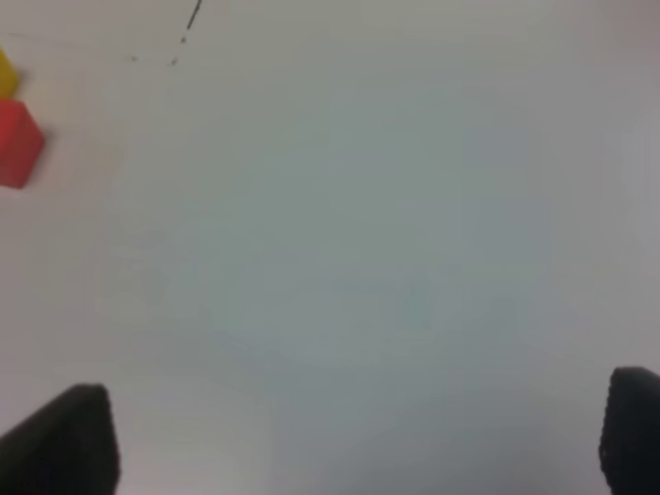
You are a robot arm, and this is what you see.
nearer the camera? the spot at pixel (106, 347) or the spot at pixel (48, 129)
a) the spot at pixel (48, 129)
b) the spot at pixel (106, 347)
b
What's the z-distance of the spot at pixel (409, 163) from the camera?
a) 220 millimeters
b) 406 millimeters
c) 750 millimeters
b
Check whether the spot at pixel (211, 63) lies at a greater depth than the spot at pixel (81, 364).
a) Yes
b) No
a
